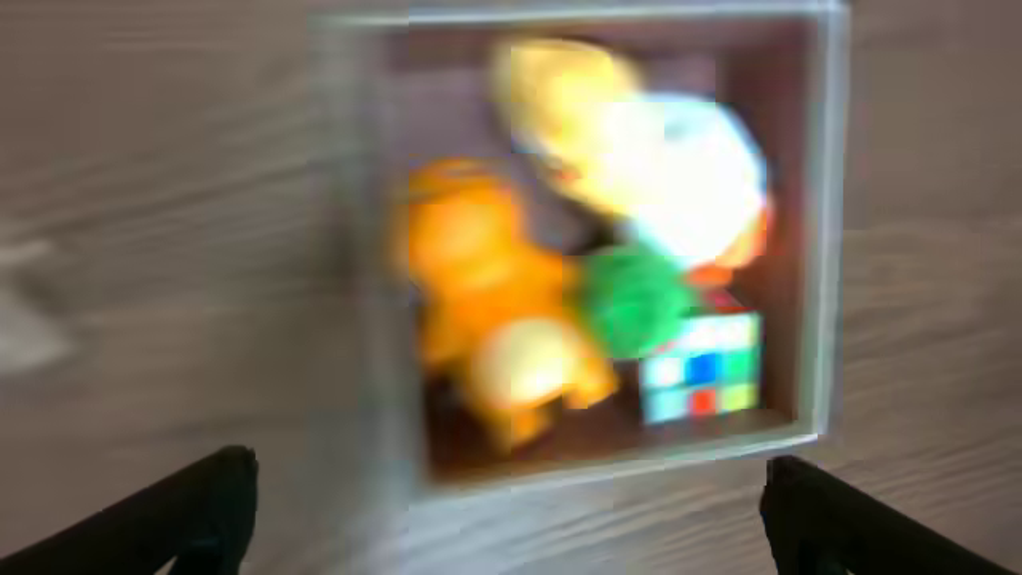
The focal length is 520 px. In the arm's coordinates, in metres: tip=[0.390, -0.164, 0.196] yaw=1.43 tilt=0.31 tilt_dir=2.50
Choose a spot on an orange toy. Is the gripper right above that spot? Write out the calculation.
Orange toy: at (505, 337)
Spot straight below the gripper: (462, 300)
Offset right in the image ≈ 0.020 m
Offset up in the image ≈ -0.017 m
Image right, in the arm's axes = (cos(yaw), sin(yaw)) = (cos(1.43), sin(1.43)) = (0.140, 0.990)
Image up, in the arm's axes = (-sin(yaw), cos(yaw)) = (-0.990, 0.140)
Move = offset right × image right + offset up × image up = 0.020 × (0.140, 0.990) + (-0.017) × (-0.990, 0.140) = (0.020, 0.017) m
Goal = tip + move = (0.390, -0.164) + (0.020, 0.017) = (0.410, -0.147) m
Length of the move = √(0.020² + 0.017²) = 0.026 m
Lined up (within 0.02 m)? 0.026 ≥ 0.02, so no
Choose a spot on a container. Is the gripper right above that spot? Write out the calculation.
Container: at (746, 53)
Spot straight below the gripper: (462, 300)
Offset right in the image ≈ 0.143 m
Offset up in the image ≈ 0.119 m
Image right, in the arm's axes = (cos(yaw), sin(yaw)) = (cos(1.43), sin(1.43)) = (0.140, 0.990)
Image up, in the arm's axes = (-sin(yaw), cos(yaw)) = (-0.990, 0.140)
Move = offset right × image right + offset up × image up = 0.143 × (0.140, 0.990) + 0.119 × (-0.990, 0.140) = (-0.098, 0.158) m
Goal = tip + move = (0.390, -0.164) + (-0.098, 0.158) = (0.292, -0.006) m
Length of the move = √((-0.098)² + 0.158²) = 0.186 m
Lined up (within 0.02 m)? 0.186 ≥ 0.02, so no
